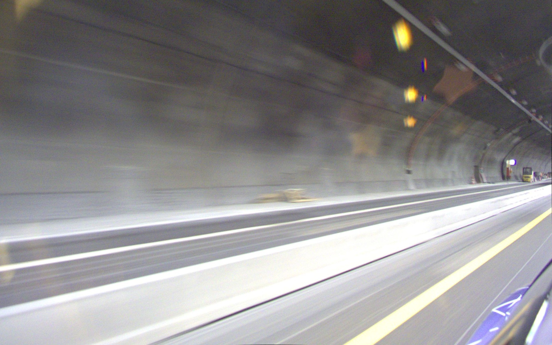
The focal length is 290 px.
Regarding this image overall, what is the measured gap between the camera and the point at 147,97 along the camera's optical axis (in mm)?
9019

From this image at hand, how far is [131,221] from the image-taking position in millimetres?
7761

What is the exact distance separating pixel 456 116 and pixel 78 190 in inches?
1000

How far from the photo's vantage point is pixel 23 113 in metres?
7.34

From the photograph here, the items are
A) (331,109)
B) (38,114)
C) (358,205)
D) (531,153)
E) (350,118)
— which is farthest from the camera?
(531,153)

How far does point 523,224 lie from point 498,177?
39.1 meters

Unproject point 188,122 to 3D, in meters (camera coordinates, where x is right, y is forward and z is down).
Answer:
(-2.99, 10.15, -1.58)

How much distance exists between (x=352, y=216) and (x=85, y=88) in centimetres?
868

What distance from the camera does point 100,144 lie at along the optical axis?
8.56m

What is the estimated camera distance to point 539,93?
80.4ft

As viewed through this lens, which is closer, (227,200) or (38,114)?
(38,114)

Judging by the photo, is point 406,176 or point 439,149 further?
point 439,149

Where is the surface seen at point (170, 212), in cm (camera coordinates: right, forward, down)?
(-327, 914, 133)

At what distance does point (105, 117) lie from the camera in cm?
851

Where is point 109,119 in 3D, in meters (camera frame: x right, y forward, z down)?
(-4.89, 8.60, -1.43)

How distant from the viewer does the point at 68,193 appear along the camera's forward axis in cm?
800

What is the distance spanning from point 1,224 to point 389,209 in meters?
11.7

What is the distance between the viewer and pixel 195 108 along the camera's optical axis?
10157mm

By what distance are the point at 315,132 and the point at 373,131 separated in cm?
520

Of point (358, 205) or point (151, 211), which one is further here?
point (358, 205)

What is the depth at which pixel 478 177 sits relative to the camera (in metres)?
34.4

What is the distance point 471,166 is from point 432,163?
11.0m

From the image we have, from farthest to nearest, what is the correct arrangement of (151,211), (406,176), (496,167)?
1. (496,167)
2. (406,176)
3. (151,211)
